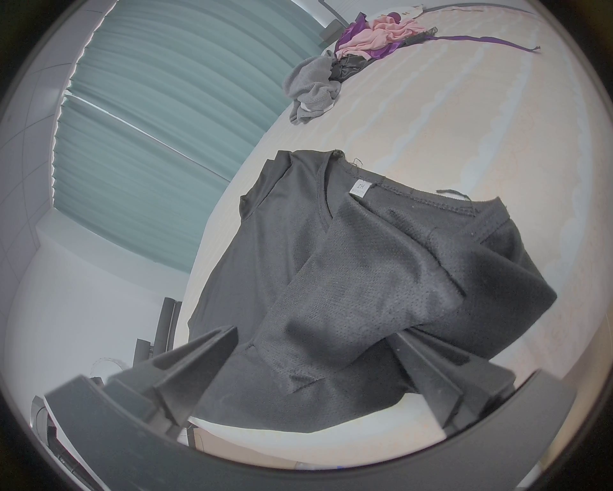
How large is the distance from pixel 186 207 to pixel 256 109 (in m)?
1.301

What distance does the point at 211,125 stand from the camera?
1.157 metres

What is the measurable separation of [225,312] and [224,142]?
1616 millimetres

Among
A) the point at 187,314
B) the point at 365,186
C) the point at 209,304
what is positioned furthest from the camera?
the point at 187,314

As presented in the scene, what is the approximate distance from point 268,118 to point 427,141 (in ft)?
5.286

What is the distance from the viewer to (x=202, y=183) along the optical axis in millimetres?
1501

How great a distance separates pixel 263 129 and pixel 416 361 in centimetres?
172.9

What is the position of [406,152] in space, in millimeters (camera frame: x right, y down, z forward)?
(90, -83, 123)

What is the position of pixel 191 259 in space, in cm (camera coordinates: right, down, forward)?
(-170.8, 20.4, 216.4)

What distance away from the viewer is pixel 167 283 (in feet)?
6.368

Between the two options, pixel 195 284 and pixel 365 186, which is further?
pixel 195 284

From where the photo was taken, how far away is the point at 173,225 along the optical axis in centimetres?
172.9

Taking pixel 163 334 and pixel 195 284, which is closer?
pixel 195 284

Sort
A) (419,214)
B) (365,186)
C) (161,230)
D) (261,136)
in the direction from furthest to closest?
(161,230) > (261,136) > (365,186) > (419,214)

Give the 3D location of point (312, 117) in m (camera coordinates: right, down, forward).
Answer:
(0.016, -0.312, 0.344)

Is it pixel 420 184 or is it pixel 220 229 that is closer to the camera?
pixel 420 184

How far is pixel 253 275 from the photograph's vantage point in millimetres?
223

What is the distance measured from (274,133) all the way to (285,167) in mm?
552

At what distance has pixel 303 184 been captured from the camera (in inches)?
8.63

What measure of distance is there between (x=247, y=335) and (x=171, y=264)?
2788 mm

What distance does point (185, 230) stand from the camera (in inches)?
71.80

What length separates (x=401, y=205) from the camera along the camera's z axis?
107 mm

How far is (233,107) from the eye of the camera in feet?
3.636
